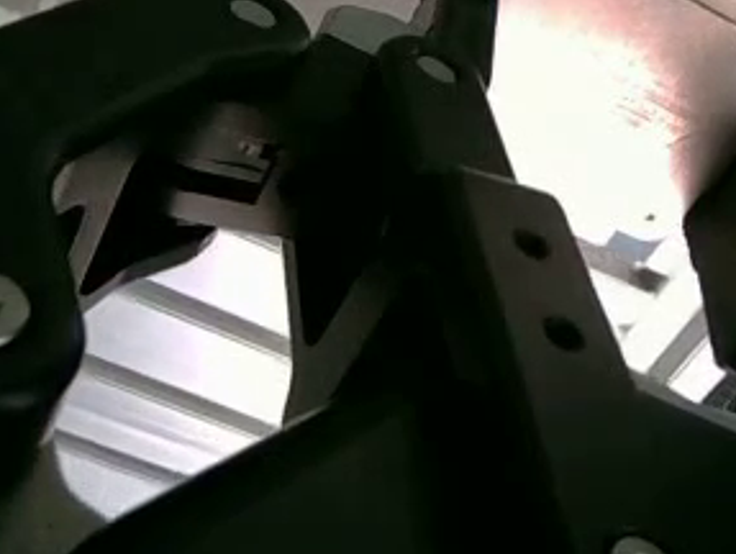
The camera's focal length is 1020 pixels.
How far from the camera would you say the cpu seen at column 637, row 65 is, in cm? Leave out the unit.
13.6

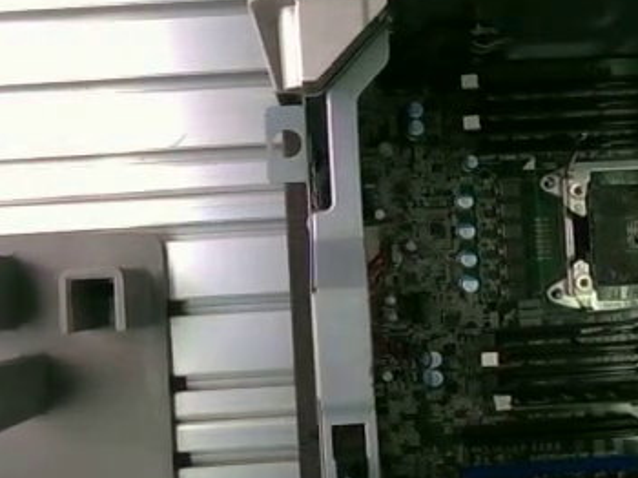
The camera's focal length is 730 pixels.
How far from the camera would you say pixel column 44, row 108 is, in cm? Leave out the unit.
39.0

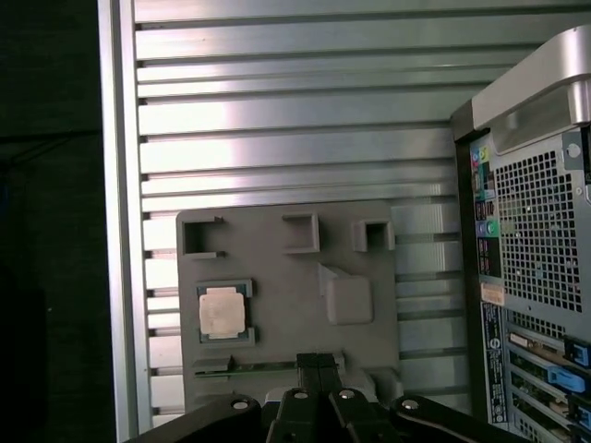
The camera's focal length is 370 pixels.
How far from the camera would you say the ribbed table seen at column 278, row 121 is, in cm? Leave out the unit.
38.2

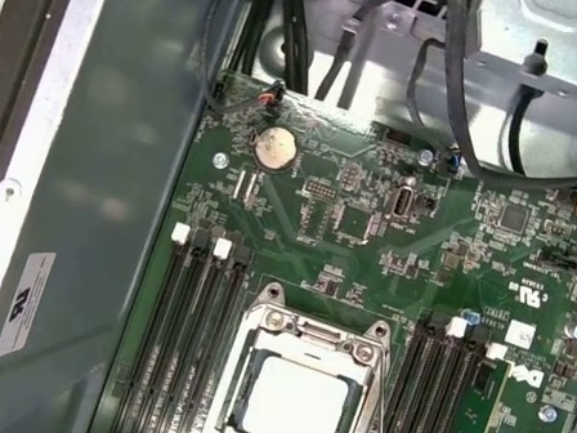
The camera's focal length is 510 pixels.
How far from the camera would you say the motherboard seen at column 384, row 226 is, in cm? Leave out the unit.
25.3

